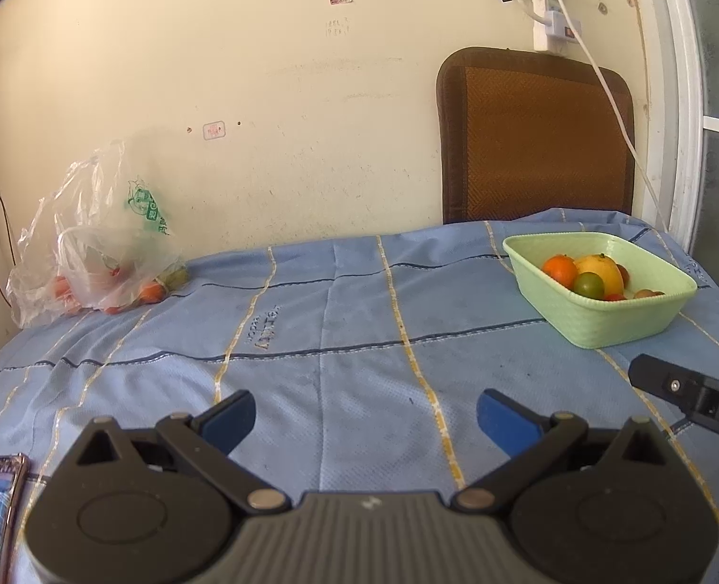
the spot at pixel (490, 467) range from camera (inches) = 6.7
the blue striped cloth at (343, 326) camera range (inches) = 12.7
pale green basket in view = True.
